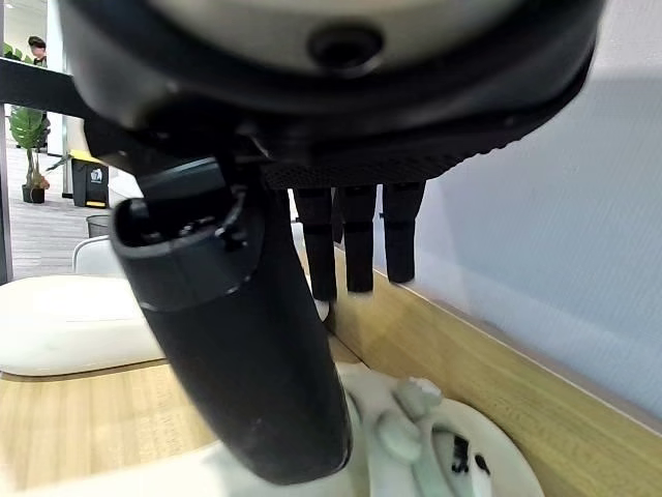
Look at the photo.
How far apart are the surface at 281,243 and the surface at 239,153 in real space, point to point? 1.9 cm
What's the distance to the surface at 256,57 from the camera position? 4.6 cm
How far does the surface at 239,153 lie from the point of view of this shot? 6.0 cm
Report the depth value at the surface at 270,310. 6.3 cm
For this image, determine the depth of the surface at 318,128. 5.5 cm
